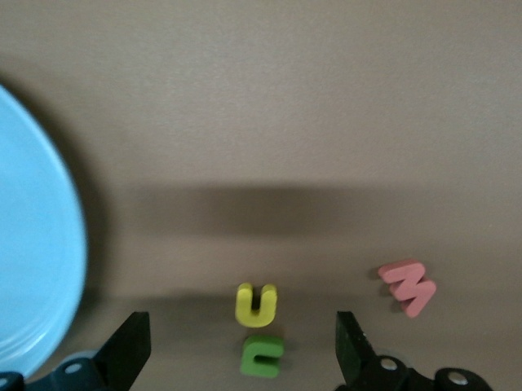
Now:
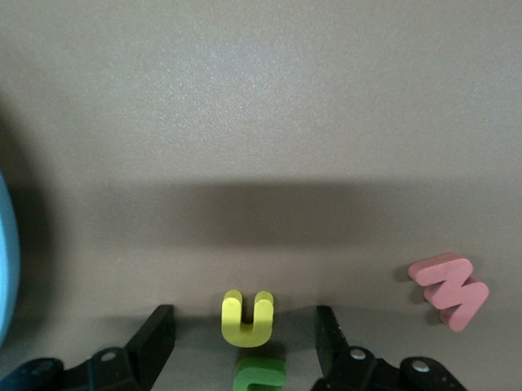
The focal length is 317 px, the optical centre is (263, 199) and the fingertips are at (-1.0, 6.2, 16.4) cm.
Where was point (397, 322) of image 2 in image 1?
[369, 310]
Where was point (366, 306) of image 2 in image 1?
[346, 297]
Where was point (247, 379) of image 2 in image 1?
[253, 352]
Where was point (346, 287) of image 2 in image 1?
[331, 281]
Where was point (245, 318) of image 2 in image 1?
[254, 304]
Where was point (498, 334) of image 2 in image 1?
[442, 320]
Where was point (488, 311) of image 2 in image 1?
[435, 302]
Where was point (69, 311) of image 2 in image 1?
[121, 288]
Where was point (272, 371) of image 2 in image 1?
[273, 345]
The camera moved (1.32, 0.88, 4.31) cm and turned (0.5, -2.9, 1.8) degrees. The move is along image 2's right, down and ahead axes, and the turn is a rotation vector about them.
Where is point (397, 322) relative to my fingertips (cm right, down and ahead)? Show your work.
In image 1: (369, 310)
Lens distortion: small, but the parallax is too slight for a reliable depth
Depth by eye ≈ 14.8 cm
Right of the camera = (x - centre x) · depth / focal length = (397 - 263) · 14.8 / 317 = 6.3 cm
Down from the camera = (y - centre y) · depth / focal length = (322 - 199) · 14.8 / 317 = 5.7 cm
From the fingertips = (right, down, depth) - fingertips = (6.3, 5.7, 14.8) - (-1.0, 6.2, 16.4) = (7.3, -0.5, -1.6) cm
Between the fingers? no
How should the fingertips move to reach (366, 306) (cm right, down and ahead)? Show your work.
In image 1: (346, 297)
Lens distortion: small
Corrected for the turn = (346, 297) rotated by (-0.5, 2.9, -1.8) degrees = (367, 299)
Disparity in y = 299 - 306 = -7 px, too small to triangulate
Depth by eye ≈ 14.7 cm
Right of the camera = (x - centre x) · depth / focal length = (366 - 263) · 14.7 / 317 = 4.8 cm
Down from the camera = (y - centre y) · depth / focal length = (306 - 199) · 14.7 / 317 = 5.0 cm
From the fingertips = (right, down, depth) - fingertips = (4.8, 5.0, 14.7) - (-1.0, 6.2, 16.4) = (5.8, -1.2, -1.7) cm
Between the fingers? no
